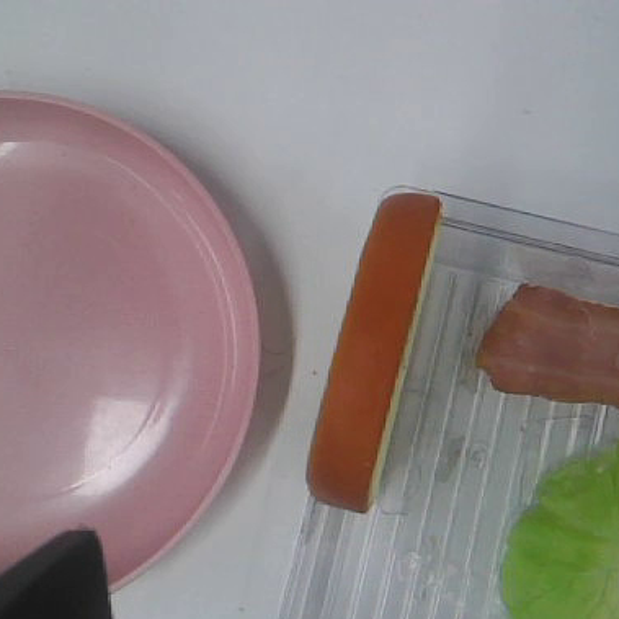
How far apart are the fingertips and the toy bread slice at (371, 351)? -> I'd put it at 10.6 cm.
